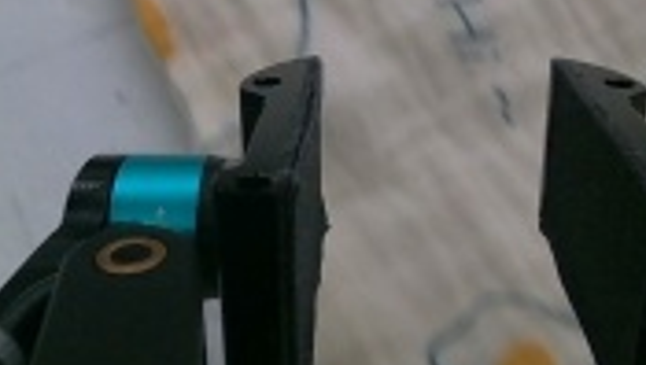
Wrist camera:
> Tell me if the surface at (142, 49) is beyond 30 centimetres from the camera.
No
> In this picture, how far from the camera is the surface at (422, 359)?
13.6 centimetres or so.
> how far away is the surface at (422, 359) from the surface at (256, 333)
Best guess: 6.4 centimetres.
> How far away from the viewer does the surface at (256, 333) sit?
Looks like 7.8 centimetres.
> The surface at (75, 307) and the surface at (444, 318): which one is nearer to the camera?
The surface at (75, 307) is closer to the camera.
> How far is the surface at (249, 337) from where the picture was taken?
I'd say 7.8 centimetres.
> Estimate the distance between the camera and the surface at (500, 293).
It's 14.2 centimetres away.
